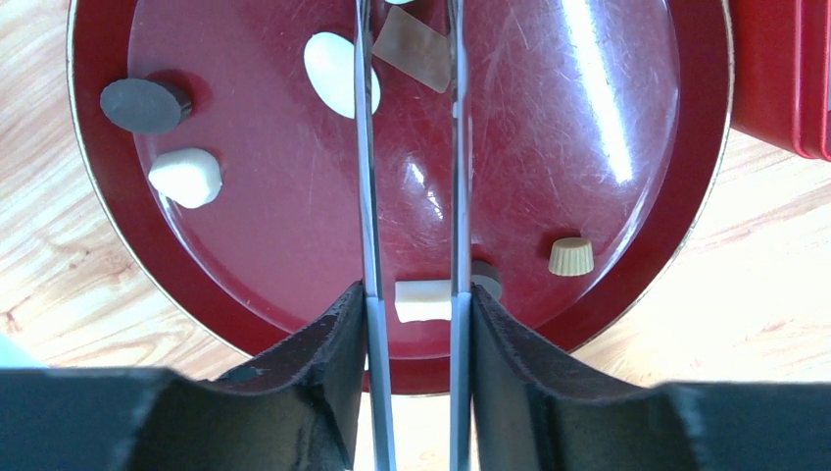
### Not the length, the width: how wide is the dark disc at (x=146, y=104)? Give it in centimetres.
2.5 cm

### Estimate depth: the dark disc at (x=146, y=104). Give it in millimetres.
Maybe 190 mm.

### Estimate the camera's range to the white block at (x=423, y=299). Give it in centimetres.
It's 24.8 cm away.

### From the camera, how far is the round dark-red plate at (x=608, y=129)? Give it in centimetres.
Approximately 21.7 cm.

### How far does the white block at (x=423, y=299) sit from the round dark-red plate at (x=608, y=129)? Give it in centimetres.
Approximately 13.6 cm.

